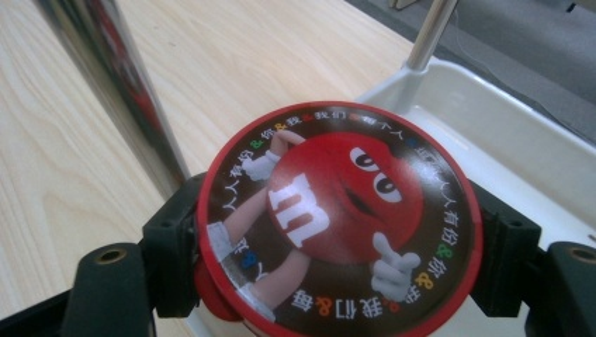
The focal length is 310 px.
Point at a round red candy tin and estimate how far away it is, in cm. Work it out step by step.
Pixel: (340, 226)
Opposite edges: (198, 218), (480, 218)
Apparent size = 480 - 198 = 282 px
Physical size ≈ 6.8 cm
Distance = focal length · physical size / apparent size = 310 · 6.8 / 282 = 7.5 cm
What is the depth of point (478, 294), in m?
0.077
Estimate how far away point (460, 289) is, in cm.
6.5
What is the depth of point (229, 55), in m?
0.278
